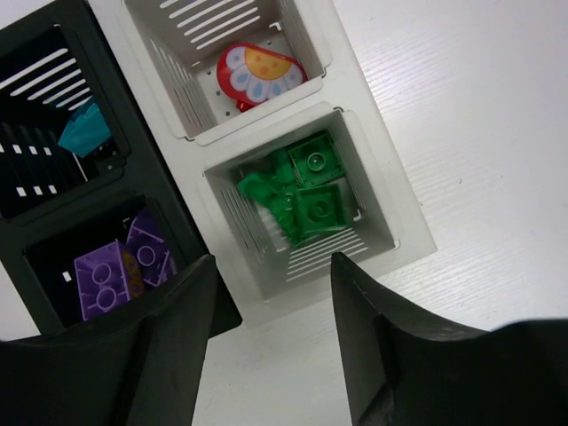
(1) Gripper aimed at the green lego at [318, 206], within 4 centimetres?
Solution: no
(2) How far is it, along the gripper's heading, from the fingertips to the green lego at [318, 206]? Answer in a sentence.
Solution: Looking down the gripper's axis, the fingertips are behind the green lego at [318, 206] by 9.6 centimetres.
(3) Left of the end effector or right of it, where's the black slatted container at [67, 204]? Answer in a sentence.
Solution: To grasp the black slatted container at [67, 204], the jaws have to slide left.
(4) How far is the black slatted container at [67, 204] in front of your fingers, counting only the direction they point? Answer in a sentence.
Solution: In the gripper's forward direction, the gap from the tips to the black slatted container at [67, 204] measures 4.1 centimetres.
